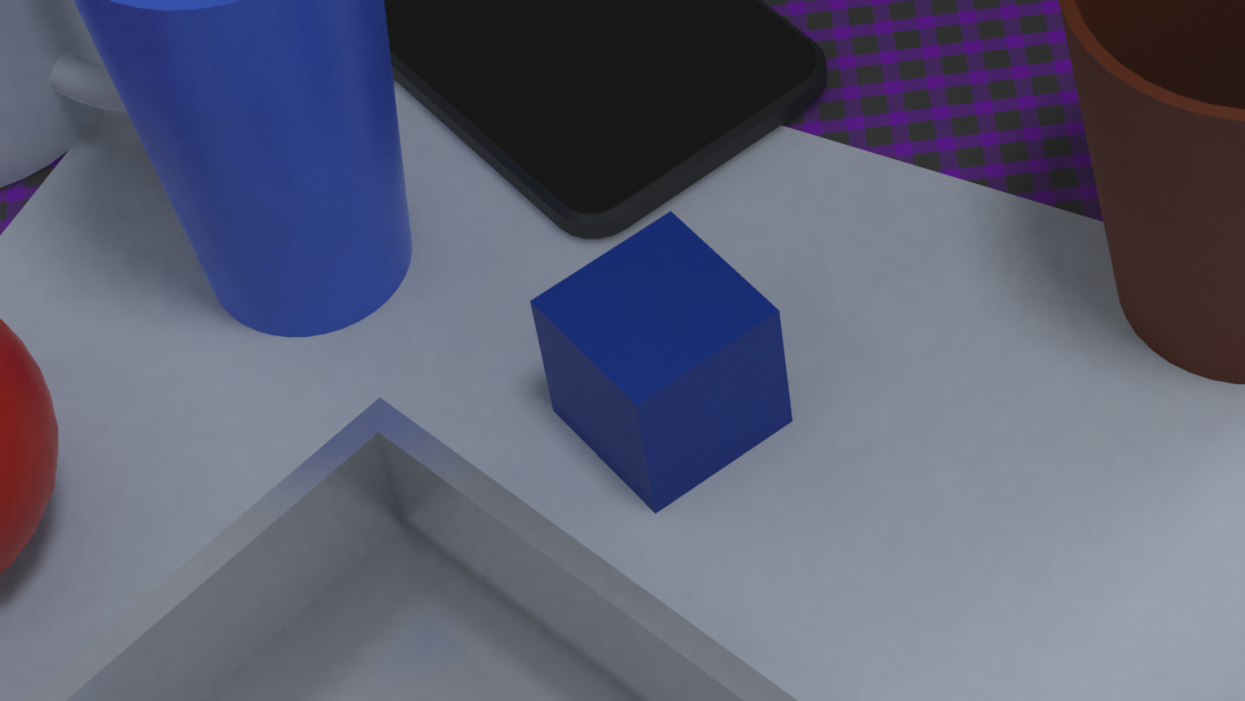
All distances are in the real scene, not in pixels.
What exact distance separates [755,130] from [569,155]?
4.2 cm

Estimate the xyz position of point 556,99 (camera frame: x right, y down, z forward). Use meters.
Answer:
(-0.015, -0.057, 0.735)

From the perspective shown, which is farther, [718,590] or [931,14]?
[931,14]

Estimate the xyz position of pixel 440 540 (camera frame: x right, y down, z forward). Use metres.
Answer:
(-0.037, 0.039, 0.661)

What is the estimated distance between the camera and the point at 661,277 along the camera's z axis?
2.164 ft

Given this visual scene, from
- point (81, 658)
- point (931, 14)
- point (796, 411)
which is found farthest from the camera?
point (931, 14)

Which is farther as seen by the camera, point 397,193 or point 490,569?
point 397,193

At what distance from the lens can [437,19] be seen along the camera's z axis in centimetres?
75.6

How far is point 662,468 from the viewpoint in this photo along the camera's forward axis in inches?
25.93

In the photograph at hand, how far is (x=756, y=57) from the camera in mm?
736

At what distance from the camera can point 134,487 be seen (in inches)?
27.08

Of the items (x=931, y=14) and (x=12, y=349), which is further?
(x=931, y=14)

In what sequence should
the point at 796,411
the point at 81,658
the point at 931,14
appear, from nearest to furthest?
the point at 81,658 < the point at 796,411 < the point at 931,14

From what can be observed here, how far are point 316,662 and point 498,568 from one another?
0.137 feet

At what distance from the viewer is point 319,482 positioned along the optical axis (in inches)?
25.19

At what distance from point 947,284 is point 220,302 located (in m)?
0.161

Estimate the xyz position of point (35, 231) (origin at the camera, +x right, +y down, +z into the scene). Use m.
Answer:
(-0.135, -0.027, 0.739)

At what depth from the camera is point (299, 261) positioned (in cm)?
68.6

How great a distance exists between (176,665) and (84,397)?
92 mm

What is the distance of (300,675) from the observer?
648 mm

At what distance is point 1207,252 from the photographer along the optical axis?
2.077ft

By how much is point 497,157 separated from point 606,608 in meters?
0.146
